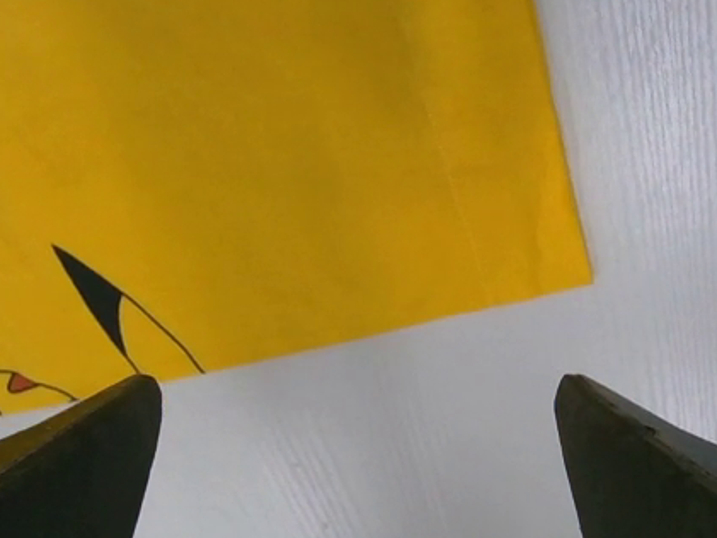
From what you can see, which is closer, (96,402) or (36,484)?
(36,484)

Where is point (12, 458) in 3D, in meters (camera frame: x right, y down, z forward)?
(-0.049, 0.027, 0.094)

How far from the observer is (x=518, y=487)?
318mm

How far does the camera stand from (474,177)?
24.4 centimetres

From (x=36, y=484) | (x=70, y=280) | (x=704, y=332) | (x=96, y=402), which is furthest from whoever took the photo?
(x=70, y=280)

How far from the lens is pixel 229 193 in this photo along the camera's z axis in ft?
0.87

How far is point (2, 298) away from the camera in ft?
1.04

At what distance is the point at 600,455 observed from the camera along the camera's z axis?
4.73 inches

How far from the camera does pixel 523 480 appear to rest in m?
0.32

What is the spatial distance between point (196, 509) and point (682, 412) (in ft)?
0.84

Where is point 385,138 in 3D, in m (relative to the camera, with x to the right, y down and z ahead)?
(0.010, -0.047, 0.243)

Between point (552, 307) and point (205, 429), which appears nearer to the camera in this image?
point (552, 307)

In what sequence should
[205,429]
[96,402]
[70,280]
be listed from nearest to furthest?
[96,402], [70,280], [205,429]

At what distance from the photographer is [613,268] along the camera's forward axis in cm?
25.3

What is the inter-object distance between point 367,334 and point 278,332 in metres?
0.04

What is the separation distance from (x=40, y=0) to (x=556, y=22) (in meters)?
0.18

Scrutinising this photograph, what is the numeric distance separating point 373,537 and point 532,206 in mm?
208

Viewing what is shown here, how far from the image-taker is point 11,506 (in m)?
0.09

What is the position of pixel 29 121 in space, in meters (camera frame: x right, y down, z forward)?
(-0.129, -0.058, 0.266)

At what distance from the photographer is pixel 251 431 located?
33.1cm

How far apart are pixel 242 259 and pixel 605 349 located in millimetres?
155

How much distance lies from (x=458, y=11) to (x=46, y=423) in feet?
0.57

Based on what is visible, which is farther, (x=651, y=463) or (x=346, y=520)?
(x=346, y=520)
